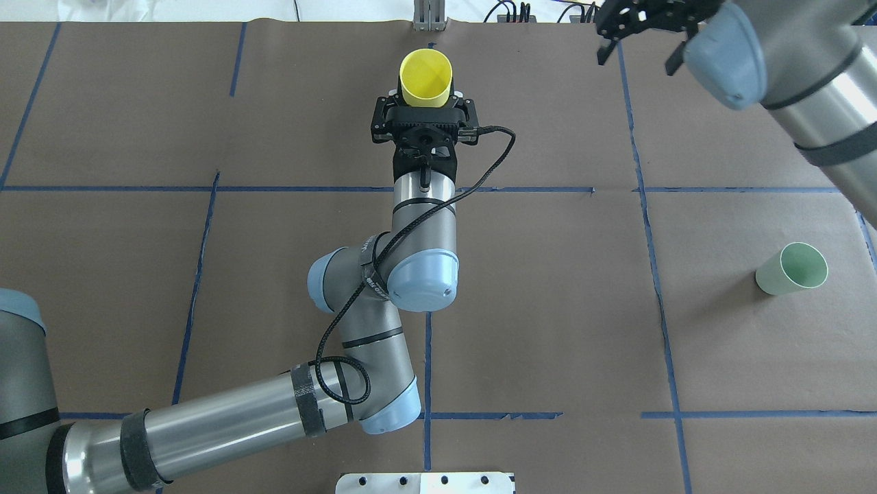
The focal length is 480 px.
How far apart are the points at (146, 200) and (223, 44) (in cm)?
37.6
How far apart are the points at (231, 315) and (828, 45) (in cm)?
83.0
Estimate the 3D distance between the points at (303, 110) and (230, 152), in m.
0.163
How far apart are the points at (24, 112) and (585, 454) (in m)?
1.214
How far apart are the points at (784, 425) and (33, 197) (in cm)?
135.5
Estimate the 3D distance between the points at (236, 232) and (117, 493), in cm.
47.5
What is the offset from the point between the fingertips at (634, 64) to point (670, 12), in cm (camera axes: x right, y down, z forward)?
0.1, -1.9, -9.1
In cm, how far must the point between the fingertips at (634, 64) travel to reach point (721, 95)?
21.9
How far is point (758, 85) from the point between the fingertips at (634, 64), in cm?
24.5
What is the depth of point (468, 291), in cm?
82.7
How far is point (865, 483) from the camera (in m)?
0.732
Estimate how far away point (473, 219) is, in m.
0.881
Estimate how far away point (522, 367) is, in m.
0.785
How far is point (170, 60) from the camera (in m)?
0.992
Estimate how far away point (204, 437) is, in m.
0.490
